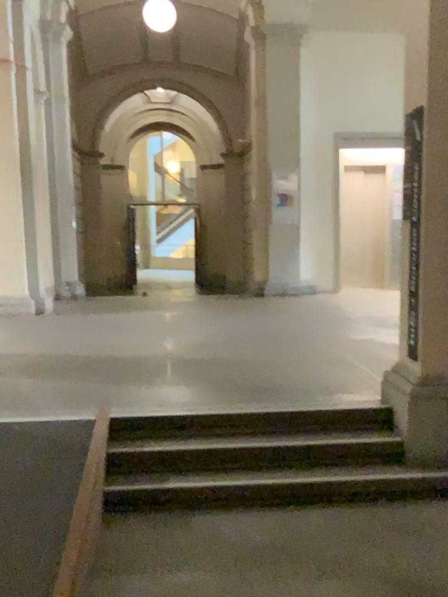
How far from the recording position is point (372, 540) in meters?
4.46

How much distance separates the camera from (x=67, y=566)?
142 inches

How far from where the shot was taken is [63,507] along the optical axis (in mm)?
4185

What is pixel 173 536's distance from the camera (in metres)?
4.56
